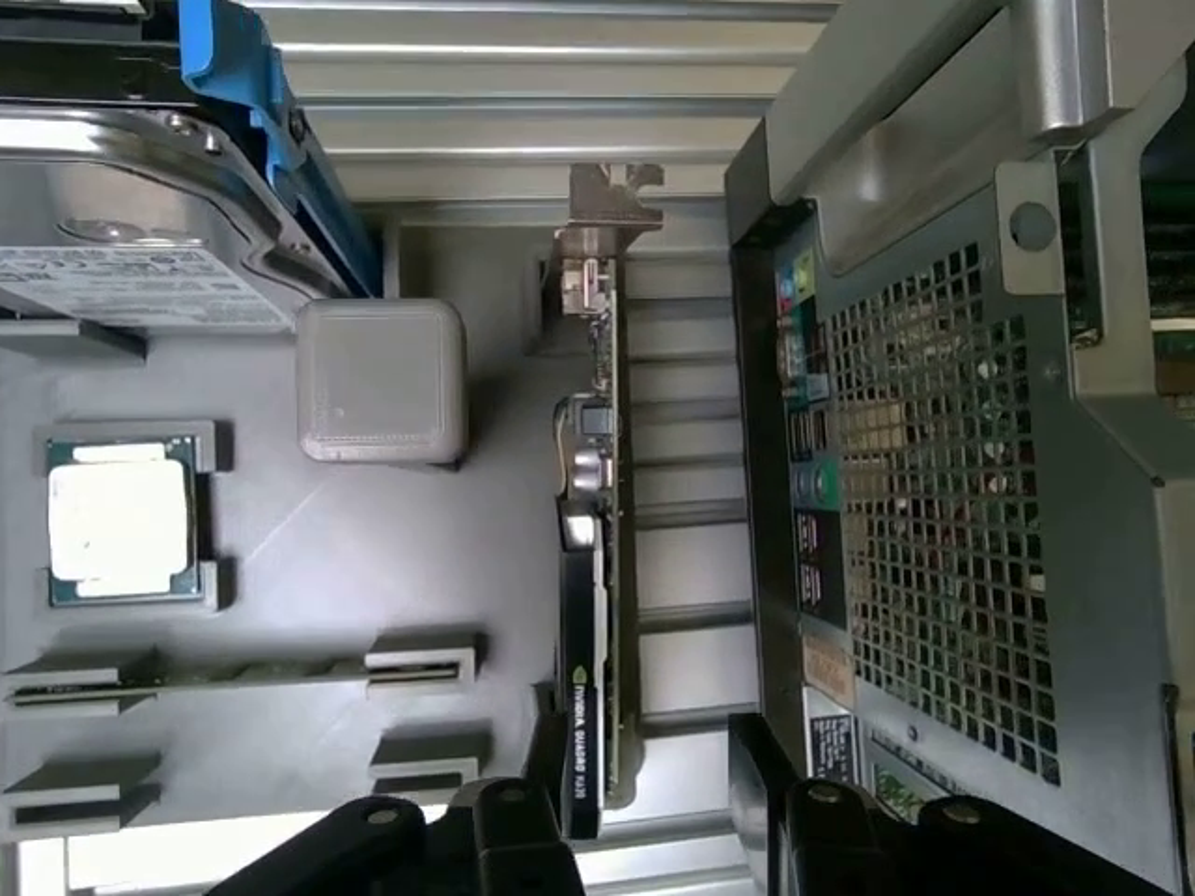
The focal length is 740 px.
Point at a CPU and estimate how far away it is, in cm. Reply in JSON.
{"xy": [122, 525], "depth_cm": 23.8}
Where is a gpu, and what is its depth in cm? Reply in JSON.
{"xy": [589, 559], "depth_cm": 18.9}
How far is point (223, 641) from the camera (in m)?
0.25
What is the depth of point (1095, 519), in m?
0.13
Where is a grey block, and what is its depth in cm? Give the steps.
Pixel: (381, 381)
Edge pixels: (295, 381), (465, 381)
Apparent size = 465 - 295 = 170 px
Real size ≈ 2.9 cm
Depth = focal length * real size / apparent size = 740 * 2.9 / 170 = 12.6 cm
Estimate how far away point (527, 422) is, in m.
0.27
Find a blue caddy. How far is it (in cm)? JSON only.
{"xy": [228, 53], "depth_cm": 10.9}
